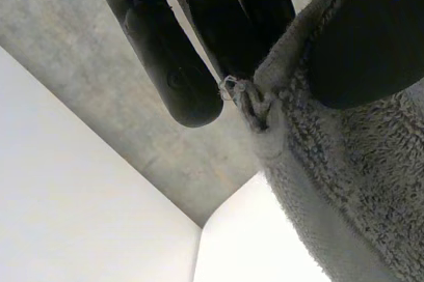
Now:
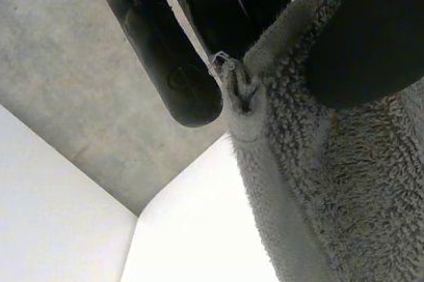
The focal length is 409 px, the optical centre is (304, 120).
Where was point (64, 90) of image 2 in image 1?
[136, 104]
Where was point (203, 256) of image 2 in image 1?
[277, 274]
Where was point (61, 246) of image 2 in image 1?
[137, 257]
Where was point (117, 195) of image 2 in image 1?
[182, 206]
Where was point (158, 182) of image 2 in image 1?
[221, 195]
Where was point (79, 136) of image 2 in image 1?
[148, 148]
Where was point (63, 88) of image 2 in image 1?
[135, 102]
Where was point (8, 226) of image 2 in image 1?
[92, 237]
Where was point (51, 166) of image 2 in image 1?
[124, 178]
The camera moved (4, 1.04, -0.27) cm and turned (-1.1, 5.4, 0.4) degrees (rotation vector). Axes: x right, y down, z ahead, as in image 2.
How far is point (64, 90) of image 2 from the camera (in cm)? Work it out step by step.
Same point in image 1: (136, 104)
Lens distortion: small
With the camera's turn undone = (136, 104) rotated by (1.1, -5.4, -0.4) degrees = (89, 97)
Disparity in x = 89 - 64 = 25 px
Pixels from centre = 89 - 304 = -215 px
Depth = (focal length * move right - pixels from centre * move ahead) / disparity = (409 * 4 - (-215) * (-0.27)) / 25 = (1636 - 58.05) / 25 = 1577.95 / 25 = 63.1 cm
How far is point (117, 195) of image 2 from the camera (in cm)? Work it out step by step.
Same point in image 1: (182, 206)
Lens distortion: small
With the camera's turn undone = (182, 206) rotated by (1.1, -5.4, -0.4) degrees = (140, 202)
Disparity in x = 140 - 117 = 23 px
Pixels from centre = 140 - 304 = -164 px
Depth = (focal length * move right - pixels from centre * move ahead) / disparity = (409 * 4 - (-164) * (-0.27)) / 23 = (1636 - 44.28) / 23 = 1591.72 / 23 = 69.2 cm
